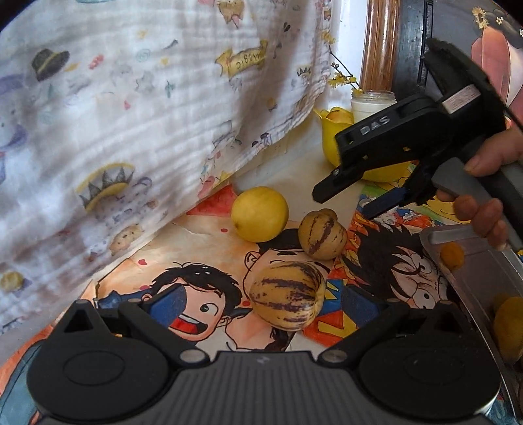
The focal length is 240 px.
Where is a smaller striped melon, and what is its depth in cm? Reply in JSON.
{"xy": [322, 233], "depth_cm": 21.4}
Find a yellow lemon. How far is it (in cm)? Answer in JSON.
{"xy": [260, 213], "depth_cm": 22.7}
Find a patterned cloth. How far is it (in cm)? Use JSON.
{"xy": [131, 114], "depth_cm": 10.6}
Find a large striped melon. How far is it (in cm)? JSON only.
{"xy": [287, 296], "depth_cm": 14.6}
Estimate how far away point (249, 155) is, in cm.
27.0
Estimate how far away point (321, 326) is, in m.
0.172
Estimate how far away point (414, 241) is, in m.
0.275
